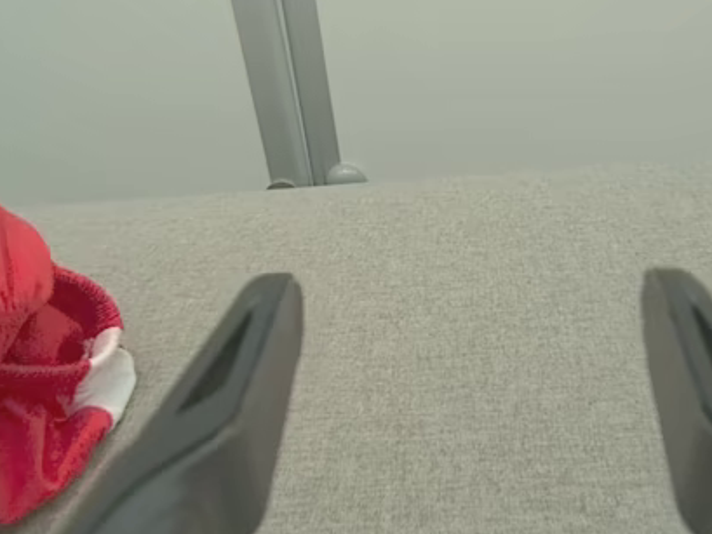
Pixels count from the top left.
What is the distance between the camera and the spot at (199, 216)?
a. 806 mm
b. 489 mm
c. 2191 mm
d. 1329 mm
b. 489 mm
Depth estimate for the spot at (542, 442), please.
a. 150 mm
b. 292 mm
b. 292 mm
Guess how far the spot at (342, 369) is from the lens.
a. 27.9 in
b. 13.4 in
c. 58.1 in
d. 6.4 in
b. 13.4 in
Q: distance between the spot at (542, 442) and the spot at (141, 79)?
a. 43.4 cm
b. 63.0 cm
b. 63.0 cm
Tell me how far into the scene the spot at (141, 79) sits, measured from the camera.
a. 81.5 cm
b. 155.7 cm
a. 81.5 cm
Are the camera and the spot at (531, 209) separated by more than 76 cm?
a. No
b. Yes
a. No
